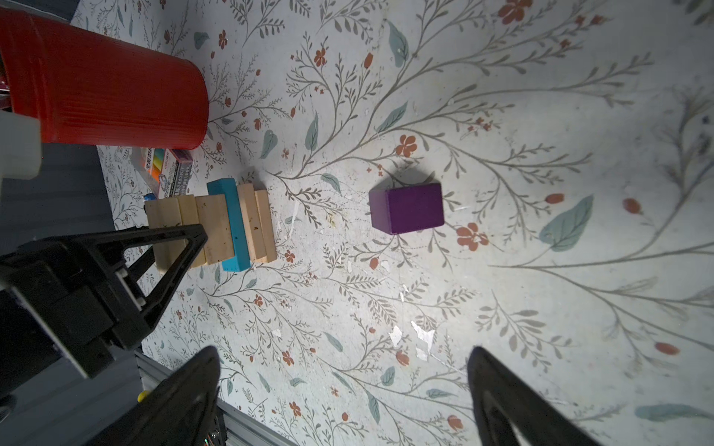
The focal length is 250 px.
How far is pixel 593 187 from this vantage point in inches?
5.31

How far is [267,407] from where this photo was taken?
1.126 feet

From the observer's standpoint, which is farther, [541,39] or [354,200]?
[354,200]

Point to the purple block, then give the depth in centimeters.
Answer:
(409, 208), 17.2 centimeters

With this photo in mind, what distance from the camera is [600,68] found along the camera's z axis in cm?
12.7

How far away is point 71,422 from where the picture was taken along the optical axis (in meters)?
0.562

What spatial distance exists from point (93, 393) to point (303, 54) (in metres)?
0.847

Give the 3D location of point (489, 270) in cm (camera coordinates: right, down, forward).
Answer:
(9.8, 3.4, 16.9)

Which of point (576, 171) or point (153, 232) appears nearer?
point (576, 171)

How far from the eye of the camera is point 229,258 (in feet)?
0.811

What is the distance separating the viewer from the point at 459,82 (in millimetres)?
162

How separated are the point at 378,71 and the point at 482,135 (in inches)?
3.45

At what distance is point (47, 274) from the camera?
0.422 feet

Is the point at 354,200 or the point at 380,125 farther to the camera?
the point at 354,200

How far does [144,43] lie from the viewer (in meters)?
0.373

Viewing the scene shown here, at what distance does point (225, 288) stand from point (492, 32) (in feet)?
1.265

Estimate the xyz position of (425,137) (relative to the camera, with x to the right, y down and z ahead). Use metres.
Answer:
(0.058, -0.053, 0.178)

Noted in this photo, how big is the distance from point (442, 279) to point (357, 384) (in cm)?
14.1

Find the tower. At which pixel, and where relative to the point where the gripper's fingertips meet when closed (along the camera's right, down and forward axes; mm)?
(253, 224), offset (-93, -44, 167)
